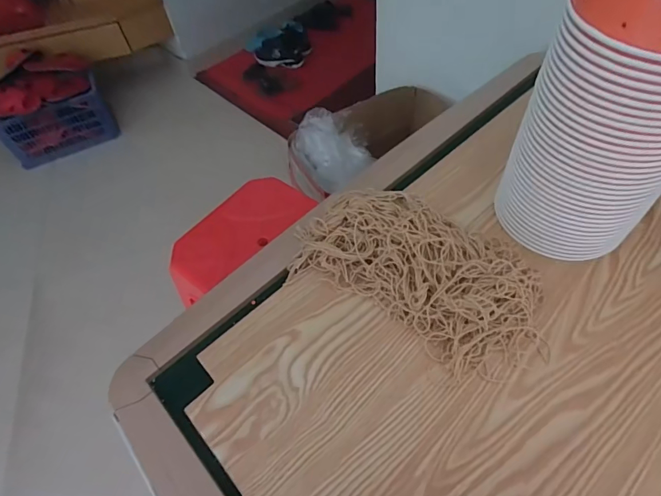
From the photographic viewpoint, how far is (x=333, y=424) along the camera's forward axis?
433 mm

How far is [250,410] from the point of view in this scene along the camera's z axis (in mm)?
445

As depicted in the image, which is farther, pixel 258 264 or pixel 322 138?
pixel 322 138

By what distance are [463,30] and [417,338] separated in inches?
34.56

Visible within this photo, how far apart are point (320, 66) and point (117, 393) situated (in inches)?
74.51

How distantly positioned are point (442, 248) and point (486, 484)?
9.57 inches

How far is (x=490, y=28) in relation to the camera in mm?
1001

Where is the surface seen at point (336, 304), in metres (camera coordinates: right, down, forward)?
(0.007, 0.069, 0.507)

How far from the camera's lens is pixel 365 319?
0.492 meters

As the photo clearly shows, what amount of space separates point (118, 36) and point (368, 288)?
77.59 inches

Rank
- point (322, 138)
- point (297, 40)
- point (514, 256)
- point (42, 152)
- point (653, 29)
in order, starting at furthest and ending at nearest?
point (297, 40), point (42, 152), point (322, 138), point (514, 256), point (653, 29)

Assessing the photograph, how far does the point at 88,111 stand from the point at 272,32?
1.043 meters

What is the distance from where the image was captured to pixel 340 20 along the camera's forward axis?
93.39 inches

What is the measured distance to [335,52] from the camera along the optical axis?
7.011ft

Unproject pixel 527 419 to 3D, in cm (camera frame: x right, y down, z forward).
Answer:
(19.8, 17.2, 42.1)

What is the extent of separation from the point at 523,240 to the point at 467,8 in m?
0.726

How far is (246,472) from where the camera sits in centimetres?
41.4

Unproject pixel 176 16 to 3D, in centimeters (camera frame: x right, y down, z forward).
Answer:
(-72.1, -108.3, 197.6)

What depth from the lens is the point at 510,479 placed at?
0.393 m

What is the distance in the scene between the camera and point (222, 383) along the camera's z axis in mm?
465

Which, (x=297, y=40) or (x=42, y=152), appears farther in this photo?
(x=297, y=40)

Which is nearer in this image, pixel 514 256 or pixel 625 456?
pixel 625 456

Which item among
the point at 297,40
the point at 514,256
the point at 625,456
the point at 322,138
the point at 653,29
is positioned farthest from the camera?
the point at 297,40
